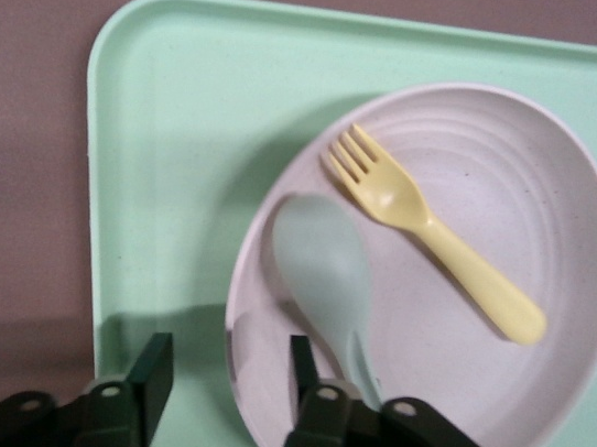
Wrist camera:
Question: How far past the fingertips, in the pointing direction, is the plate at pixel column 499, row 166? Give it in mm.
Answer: 45 millimetres.

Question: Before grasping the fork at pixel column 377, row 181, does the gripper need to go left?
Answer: No.

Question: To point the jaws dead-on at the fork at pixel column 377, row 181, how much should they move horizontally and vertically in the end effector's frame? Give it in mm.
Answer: 63 millimetres right and 74 millimetres up.

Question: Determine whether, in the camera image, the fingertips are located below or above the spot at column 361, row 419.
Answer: Above.

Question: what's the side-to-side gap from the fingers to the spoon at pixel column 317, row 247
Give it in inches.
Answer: 1.4 inches right.

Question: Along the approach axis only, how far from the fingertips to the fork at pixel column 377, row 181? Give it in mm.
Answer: 28 millimetres.

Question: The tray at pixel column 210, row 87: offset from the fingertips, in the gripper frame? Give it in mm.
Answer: 8 millimetres left, 112 millimetres up and 18 millimetres forward.

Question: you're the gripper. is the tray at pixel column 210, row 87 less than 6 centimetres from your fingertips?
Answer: No.

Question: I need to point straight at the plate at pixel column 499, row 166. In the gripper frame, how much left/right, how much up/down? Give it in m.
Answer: 0.126 metres right and 0.081 metres up.

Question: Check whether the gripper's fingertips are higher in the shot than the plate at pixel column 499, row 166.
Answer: No.

